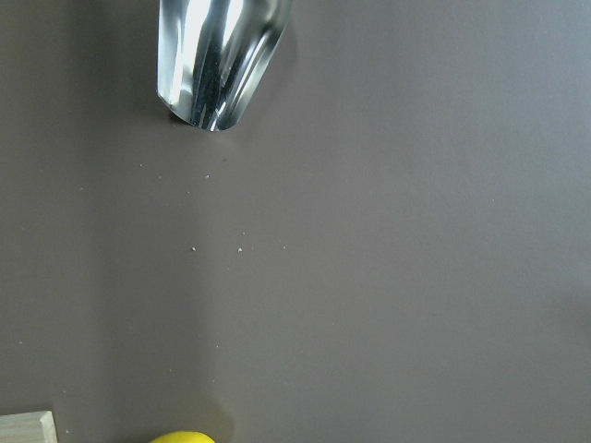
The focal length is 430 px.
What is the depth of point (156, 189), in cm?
36.0
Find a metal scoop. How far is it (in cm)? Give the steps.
Position in the image: (216, 43)
Endpoints: (158, 65), (267, 65)
Size in the image = 267 − 158 = 109 px
Actual size ≈ 8.3 cm
Distance = focal length × actual size ÷ size in the image = 430 × 8.3 ÷ 109 = 32.7 cm
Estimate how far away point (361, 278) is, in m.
0.369
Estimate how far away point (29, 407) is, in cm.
37.3
